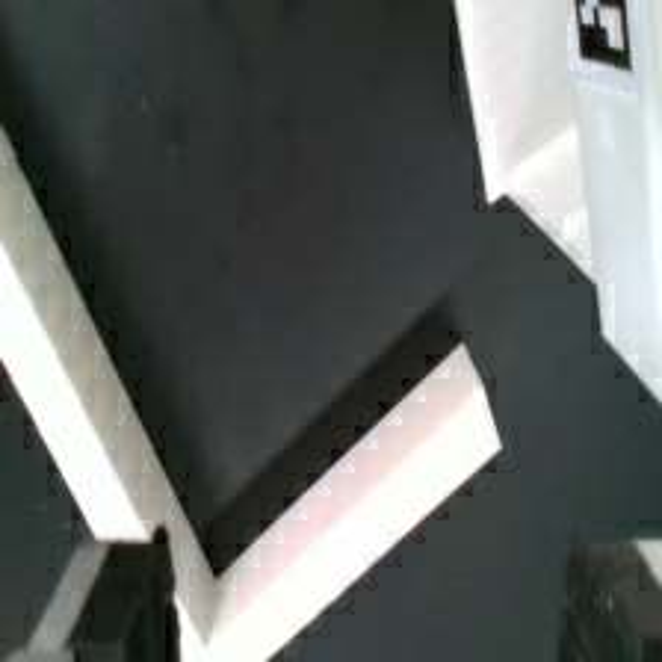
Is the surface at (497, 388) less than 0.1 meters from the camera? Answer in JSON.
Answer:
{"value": false}
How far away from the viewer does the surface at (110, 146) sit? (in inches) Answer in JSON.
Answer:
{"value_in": 8}
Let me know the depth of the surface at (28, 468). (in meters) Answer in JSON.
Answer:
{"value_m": 0.24}
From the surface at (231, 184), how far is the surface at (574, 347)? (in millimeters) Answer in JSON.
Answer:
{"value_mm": 179}
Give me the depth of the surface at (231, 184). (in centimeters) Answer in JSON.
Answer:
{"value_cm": 22}
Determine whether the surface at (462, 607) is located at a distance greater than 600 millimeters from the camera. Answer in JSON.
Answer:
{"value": false}
